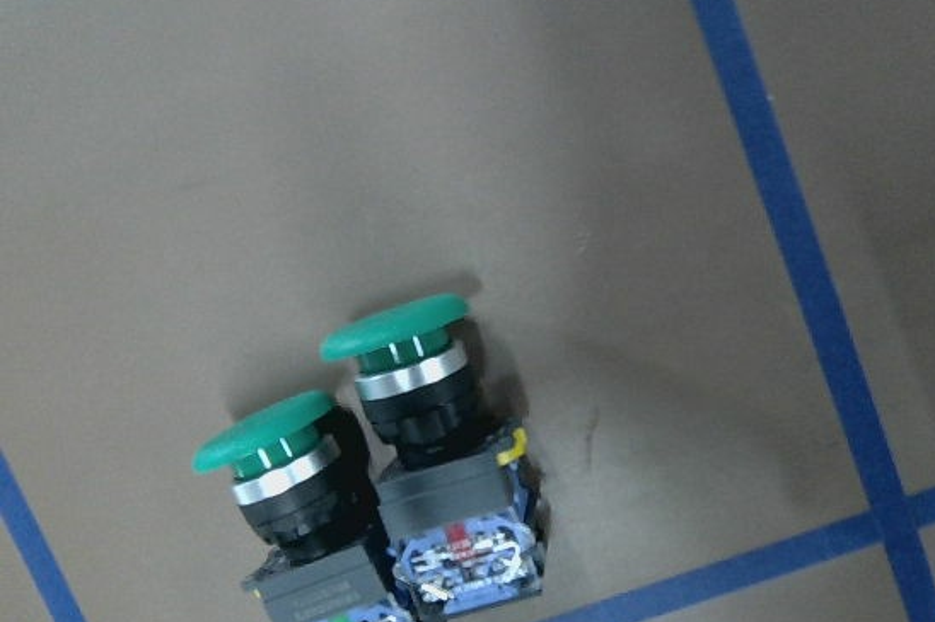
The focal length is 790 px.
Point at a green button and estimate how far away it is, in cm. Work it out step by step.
Location: (278, 433)
Edges: (201, 472), (333, 406)
Span in the image = √((333 − 201)² + (472 − 406)²) = 148 px
Real span ≈ 3.5 cm
Distance = focal length × real span ÷ span in the image = 790 × 3.5 ÷ 148 = 18.7 cm
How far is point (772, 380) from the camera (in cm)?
21.5
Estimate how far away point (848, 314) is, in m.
0.210
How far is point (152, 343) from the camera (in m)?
0.225
